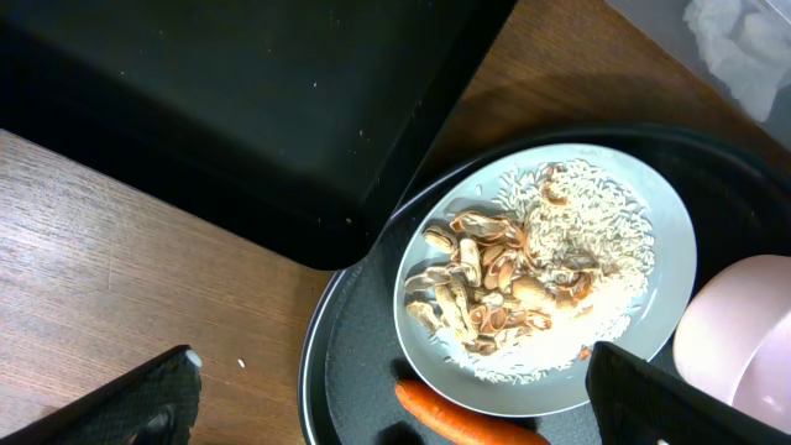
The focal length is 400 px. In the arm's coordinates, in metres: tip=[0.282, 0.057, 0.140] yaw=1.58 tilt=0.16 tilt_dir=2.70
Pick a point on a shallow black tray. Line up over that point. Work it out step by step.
Shallow black tray: at (247, 124)
Where the gripper would land: (379, 212)
Gap right in the picture ~ -0.071 m
Gap up in the picture ~ 0.044 m
Picture right, in the arm's axes = (cos(yaw), sin(yaw)) = (cos(1.58), sin(1.58)) = (-0.009, 1.000)
Picture up, in the arm's axes = (-sin(yaw), cos(yaw)) = (-1.000, -0.009)
Move = gap right * picture right + gap up * picture up = -0.071 * (-0.009, 1.000) + 0.044 * (-1.000, -0.009) = (-0.043, -0.071) m
Target = tip + move = (0.282, 0.057) + (-0.043, -0.071) = (0.239, -0.014) m
Distance to move = sqrt((-0.043)**2 + (-0.071)**2) = 0.083 m
Lined up before the move (within 0.02 m)? 0.083 >= 0.02, so no
